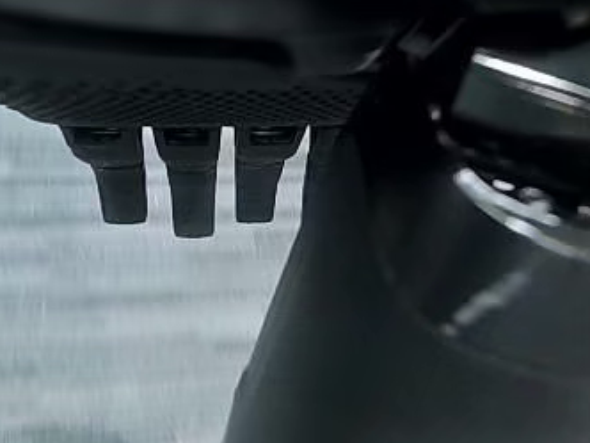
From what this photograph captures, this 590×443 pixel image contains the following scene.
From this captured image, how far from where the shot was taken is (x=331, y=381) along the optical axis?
0.286 feet

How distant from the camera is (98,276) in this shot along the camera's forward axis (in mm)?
641

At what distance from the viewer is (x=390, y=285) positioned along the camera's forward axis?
0.253 feet

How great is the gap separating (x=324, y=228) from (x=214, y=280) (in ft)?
1.981

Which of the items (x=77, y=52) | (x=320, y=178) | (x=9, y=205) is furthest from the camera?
(x=9, y=205)

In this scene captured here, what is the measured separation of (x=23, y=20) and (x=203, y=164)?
8.8cm

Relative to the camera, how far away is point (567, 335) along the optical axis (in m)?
0.072

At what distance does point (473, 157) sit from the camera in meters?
0.070

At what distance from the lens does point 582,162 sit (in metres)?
0.070

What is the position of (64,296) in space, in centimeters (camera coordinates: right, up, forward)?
(-27.3, -8.8, 62.3)

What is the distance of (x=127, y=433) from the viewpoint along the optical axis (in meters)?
0.593

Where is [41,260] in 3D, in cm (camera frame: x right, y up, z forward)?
(-30.6, -4.7, 63.0)

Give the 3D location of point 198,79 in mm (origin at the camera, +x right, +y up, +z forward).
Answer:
(-13, 19, 71)

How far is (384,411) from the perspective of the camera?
8.4cm

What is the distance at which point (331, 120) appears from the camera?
0.091m

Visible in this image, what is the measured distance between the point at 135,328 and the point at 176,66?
609mm

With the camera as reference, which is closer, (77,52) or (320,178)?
(77,52)

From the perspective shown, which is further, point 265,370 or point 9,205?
point 9,205

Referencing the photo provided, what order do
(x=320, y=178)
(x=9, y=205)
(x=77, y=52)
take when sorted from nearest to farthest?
(x=77, y=52), (x=320, y=178), (x=9, y=205)

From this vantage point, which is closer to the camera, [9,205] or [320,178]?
[320,178]

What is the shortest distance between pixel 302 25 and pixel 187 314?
24.48 inches
